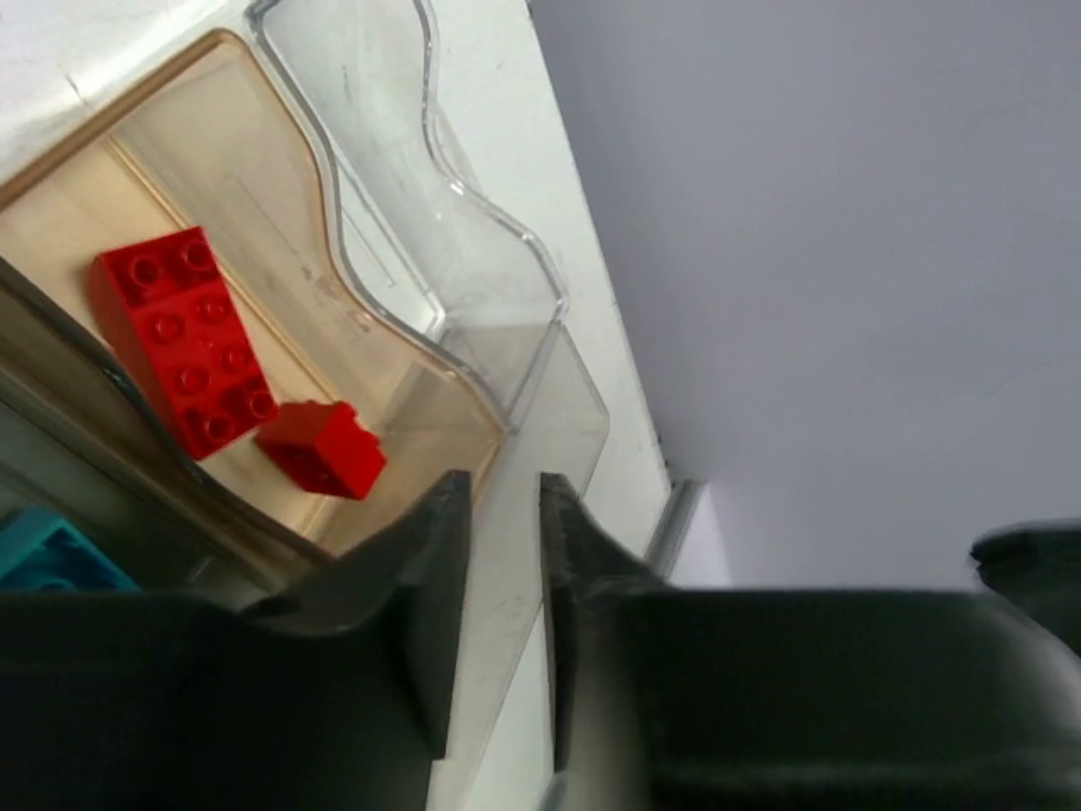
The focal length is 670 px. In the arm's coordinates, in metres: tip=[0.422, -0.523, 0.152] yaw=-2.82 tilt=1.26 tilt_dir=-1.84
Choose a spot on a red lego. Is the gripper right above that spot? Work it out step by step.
Red lego: pixel (162, 308)
Going straight down, the gripper lands at: (187, 469)
Error right in the image ~ -0.020 m
Error up in the image ~ 0.048 m
Image right, in the arm's axes = (cos(yaw), sin(yaw)) = (cos(-2.82), sin(-2.82)) = (-0.949, -0.316)
Image up, in the arm's axes = (-sin(yaw), cos(yaw)) = (0.316, -0.949)
Move = error right * image right + error up * image up = -0.020 * (-0.949, -0.316) + 0.048 * (0.316, -0.949) = (0.034, -0.039) m
New position = tip + move = (0.422, -0.523) + (0.034, -0.039) = (0.456, -0.562) m
Length of the move = sqrt(0.034**2 + (-0.039)**2) = 0.052 m
Lined up (within 0.02 m)? 0.052 >= 0.02, so no
